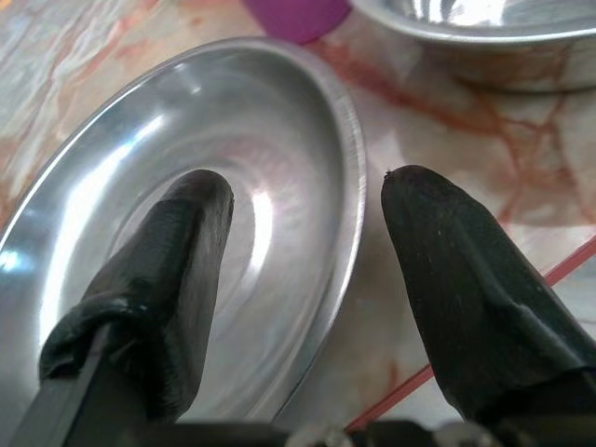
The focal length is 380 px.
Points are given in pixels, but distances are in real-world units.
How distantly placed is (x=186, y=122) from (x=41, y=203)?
0.090m

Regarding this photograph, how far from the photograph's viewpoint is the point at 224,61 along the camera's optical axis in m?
0.162

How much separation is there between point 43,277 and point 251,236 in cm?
11.4

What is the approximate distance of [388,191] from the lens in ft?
0.310

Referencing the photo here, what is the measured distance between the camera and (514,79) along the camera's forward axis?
0.380ft

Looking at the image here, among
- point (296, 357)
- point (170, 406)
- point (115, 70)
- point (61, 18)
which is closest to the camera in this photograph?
point (170, 406)

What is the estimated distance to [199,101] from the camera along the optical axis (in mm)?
185

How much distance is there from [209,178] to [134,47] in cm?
24.9

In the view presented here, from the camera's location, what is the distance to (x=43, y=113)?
306 mm

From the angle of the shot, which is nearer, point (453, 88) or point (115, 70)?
point (453, 88)

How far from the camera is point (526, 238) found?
0.108 metres

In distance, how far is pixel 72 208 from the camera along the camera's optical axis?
199 mm

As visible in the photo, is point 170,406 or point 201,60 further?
point 201,60

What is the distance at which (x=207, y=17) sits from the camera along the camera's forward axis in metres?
0.248

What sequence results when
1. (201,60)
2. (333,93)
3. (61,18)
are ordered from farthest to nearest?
(61,18)
(201,60)
(333,93)

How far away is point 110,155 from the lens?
201mm

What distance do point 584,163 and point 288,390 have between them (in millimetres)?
105

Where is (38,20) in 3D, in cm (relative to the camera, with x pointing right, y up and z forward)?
(-31.7, 24.2, 45.9)

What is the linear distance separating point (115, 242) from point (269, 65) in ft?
0.382

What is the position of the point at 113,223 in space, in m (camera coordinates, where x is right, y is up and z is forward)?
(-0.095, -0.003, 0.193)

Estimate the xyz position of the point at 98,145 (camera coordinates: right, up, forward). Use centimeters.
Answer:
(-10.6, 3.9, 19.9)

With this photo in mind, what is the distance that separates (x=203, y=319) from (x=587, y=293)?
9.4cm

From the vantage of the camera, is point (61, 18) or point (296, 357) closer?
point (296, 357)
